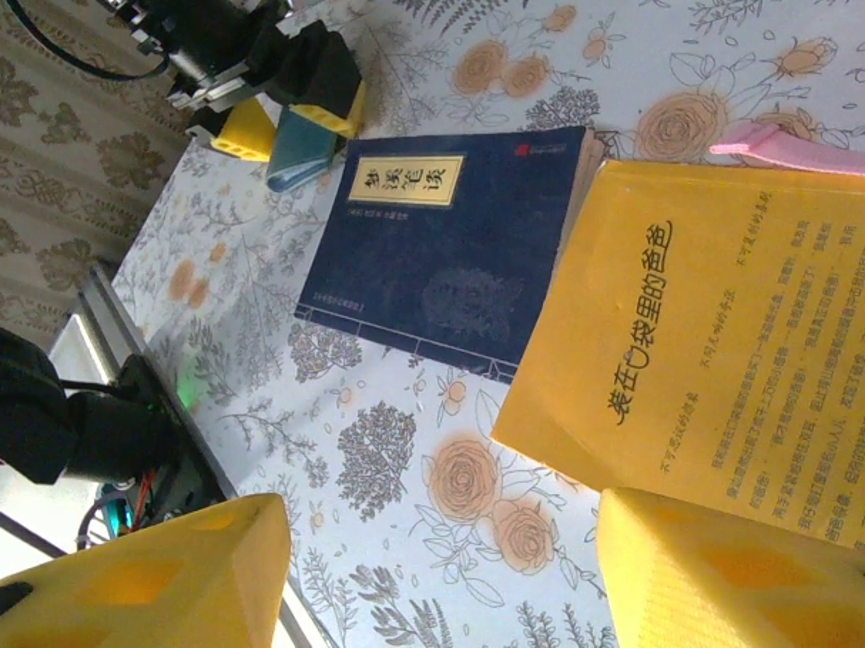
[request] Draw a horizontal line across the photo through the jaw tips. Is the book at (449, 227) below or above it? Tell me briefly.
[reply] In the photo, the book at (449, 227) is above the jaw tips.
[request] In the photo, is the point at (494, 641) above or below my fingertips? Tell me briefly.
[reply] In the photo, the point at (494, 641) is below the fingertips.
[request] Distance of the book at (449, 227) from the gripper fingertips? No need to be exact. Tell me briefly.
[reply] I estimate 9 in.
